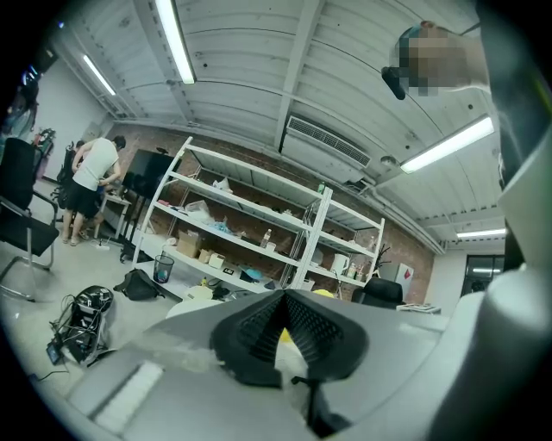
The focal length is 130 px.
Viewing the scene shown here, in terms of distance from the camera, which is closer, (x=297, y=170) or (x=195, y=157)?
(x=195, y=157)

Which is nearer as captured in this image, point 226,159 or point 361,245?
point 226,159

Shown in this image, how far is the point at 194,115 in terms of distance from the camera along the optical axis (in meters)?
1.903

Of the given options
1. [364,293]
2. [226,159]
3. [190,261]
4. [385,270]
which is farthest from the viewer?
[385,270]

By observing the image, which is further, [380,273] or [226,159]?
[380,273]

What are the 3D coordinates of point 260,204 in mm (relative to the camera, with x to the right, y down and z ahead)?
(-293, -286, 1975)

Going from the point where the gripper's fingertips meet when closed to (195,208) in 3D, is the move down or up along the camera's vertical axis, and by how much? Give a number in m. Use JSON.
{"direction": "up", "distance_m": 0.229}

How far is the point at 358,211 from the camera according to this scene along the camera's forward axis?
2.236m

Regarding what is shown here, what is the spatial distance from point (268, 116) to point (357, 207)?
219.5 cm

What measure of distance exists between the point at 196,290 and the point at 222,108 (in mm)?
2666

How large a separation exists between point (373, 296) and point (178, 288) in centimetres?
199.8

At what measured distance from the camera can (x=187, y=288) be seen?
49.68 inches

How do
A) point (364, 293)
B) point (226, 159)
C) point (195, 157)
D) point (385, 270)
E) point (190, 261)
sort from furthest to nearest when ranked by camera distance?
1. point (385, 270)
2. point (195, 157)
3. point (226, 159)
4. point (190, 261)
5. point (364, 293)

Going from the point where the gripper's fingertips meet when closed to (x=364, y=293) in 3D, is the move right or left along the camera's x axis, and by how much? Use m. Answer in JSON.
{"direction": "right", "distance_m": 0.759}

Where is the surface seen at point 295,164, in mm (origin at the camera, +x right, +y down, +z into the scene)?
(266, -953, 2009)

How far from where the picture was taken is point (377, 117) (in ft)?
3.493

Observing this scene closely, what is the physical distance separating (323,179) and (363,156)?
0.725 m

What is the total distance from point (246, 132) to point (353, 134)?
6.016ft

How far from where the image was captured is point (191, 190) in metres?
1.805

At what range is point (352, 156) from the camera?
1.507 m

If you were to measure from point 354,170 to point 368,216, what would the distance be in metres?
1.104

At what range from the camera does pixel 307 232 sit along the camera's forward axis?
5.197 feet

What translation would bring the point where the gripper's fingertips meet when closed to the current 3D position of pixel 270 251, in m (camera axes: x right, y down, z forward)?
(-0.100, 0.243, 1.241)

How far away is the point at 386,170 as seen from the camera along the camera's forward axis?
5.569ft

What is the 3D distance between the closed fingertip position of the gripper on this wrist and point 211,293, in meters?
1.375

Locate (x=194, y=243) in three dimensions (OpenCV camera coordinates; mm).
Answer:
(-910, 218, 1249)

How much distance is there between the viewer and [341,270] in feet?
4.861
